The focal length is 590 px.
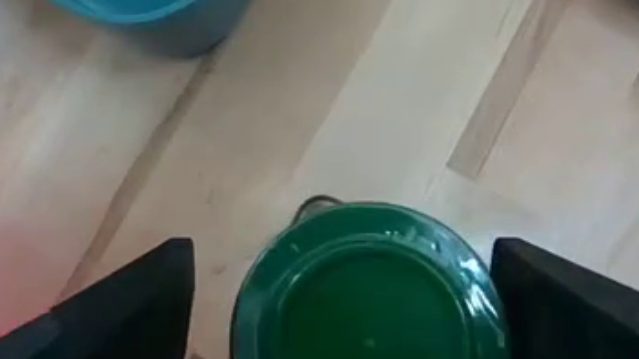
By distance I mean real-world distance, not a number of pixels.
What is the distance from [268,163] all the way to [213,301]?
51mm

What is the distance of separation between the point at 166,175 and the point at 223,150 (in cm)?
2.2

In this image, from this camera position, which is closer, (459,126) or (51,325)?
(51,325)

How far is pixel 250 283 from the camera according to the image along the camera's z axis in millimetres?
95

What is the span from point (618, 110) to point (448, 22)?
0.066 meters

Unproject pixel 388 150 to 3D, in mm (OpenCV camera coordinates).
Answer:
(24, -10, 206)

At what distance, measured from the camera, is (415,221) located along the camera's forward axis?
95 mm

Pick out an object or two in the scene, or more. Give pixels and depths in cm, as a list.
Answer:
- green-lidded jar (372, 341): 9.2 cm

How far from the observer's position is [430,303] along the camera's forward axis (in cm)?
9.2

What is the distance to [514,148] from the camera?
0.207m

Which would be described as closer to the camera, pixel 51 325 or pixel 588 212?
pixel 51 325

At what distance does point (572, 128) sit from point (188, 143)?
0.439 ft

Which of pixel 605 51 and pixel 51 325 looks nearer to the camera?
pixel 51 325

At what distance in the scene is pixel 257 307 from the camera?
0.094 metres

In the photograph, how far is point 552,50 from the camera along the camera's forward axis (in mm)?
211

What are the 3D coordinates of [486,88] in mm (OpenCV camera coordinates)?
(59, -32, 210)

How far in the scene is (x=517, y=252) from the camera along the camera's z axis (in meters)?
0.100

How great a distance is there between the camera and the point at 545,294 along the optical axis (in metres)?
0.090
